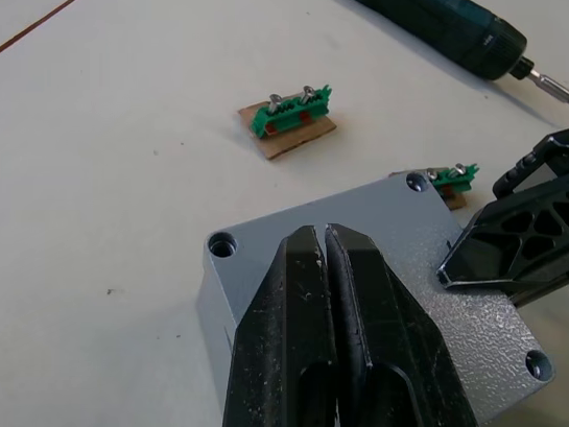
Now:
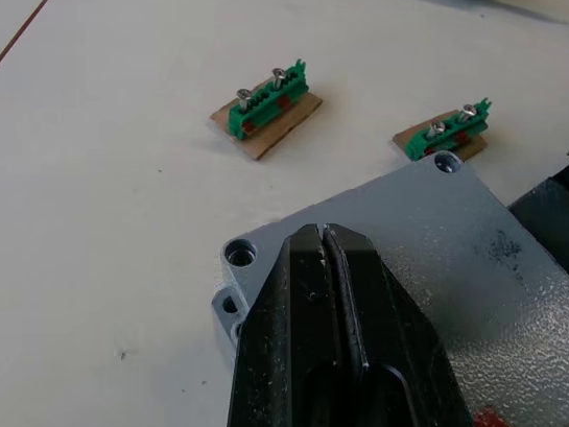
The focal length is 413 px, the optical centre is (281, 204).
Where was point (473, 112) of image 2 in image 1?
[462, 171]
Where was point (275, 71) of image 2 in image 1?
[305, 88]
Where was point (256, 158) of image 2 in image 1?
[269, 157]
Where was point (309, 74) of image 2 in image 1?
[330, 101]
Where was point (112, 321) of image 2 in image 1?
[111, 258]
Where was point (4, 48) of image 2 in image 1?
[71, 0]
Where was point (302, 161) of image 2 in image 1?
[307, 171]
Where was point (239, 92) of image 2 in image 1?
[272, 96]
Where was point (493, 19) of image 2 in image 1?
[494, 102]
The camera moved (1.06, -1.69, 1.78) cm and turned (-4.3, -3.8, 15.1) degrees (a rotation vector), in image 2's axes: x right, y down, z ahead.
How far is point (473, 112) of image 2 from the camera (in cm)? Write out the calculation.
Same point in image 1: (462, 171)
Lens distortion: small
Corrected for the turn = (462, 171) rotated by (4.3, 3.8, -15.1) degrees = (478, 86)
Parallax in y = 86 − 112 = -26 px
Pixels from centre = 86 − 204 = -118 px
Depth = (focal length × move down − pixels from centre × move ahead) / parallax = (413 × (-1.69) − (-118) × 1.78) / (-26) = (-697.97 − (-210.04)) / (-26) = -487.93 / (-26) = 18.8 cm
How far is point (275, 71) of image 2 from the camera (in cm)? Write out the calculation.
Same point in image 1: (305, 88)
Lens distortion: small
Corrected for the turn = (305, 88) rotated by (4.3, 3.8, -15.1) degrees = (297, 48)
Parallax in y = 48 − 71 = -23 px
Pixels from centre = 48 − 204 = -156 px
Depth = (focal length × move down − pixels from centre × move ahead) / parallax = (413 × (-1.69) − (-156) × 1.78) / (-23) = (-697.97 − (-277.68)) / (-23) = -420.29 / (-23) = 18.3 cm
